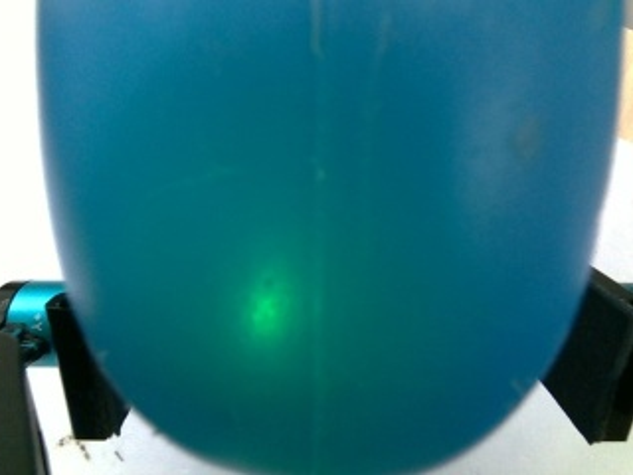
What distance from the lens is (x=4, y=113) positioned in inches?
9.59

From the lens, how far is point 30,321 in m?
0.075

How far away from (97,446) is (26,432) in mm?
137

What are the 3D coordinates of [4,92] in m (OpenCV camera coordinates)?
(-0.191, -0.089, 0.252)

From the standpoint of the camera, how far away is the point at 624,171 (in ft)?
0.725

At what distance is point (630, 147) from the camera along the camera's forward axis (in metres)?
0.228

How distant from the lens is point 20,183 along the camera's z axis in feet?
0.722

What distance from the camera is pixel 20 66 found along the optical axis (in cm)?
26.2

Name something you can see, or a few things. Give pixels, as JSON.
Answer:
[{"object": "bottle", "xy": [321, 218]}]

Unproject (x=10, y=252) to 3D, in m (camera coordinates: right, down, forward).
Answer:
(-0.149, 0.007, 0.201)

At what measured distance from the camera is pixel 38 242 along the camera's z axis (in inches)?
8.01

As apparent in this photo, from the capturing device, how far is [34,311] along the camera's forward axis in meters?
0.076
